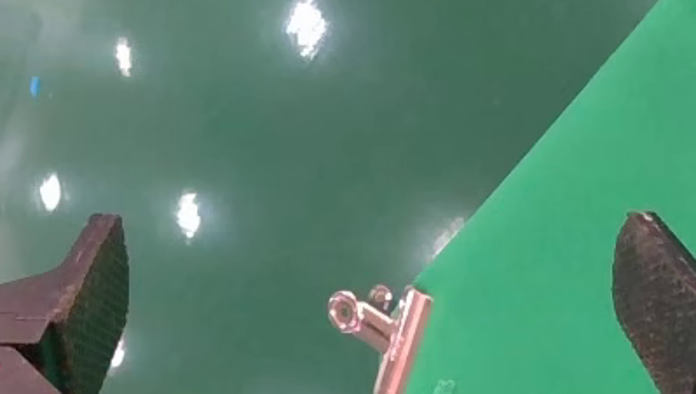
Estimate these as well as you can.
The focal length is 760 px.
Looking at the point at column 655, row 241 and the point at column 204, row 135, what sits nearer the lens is the point at column 655, row 241.
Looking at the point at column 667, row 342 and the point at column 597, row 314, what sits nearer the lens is the point at column 667, row 342.
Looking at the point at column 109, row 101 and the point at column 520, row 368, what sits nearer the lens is the point at column 520, row 368.
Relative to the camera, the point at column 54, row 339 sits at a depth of five inches.
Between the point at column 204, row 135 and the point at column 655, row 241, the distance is twenty inches.
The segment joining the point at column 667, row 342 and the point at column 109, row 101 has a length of twenty-seven inches.
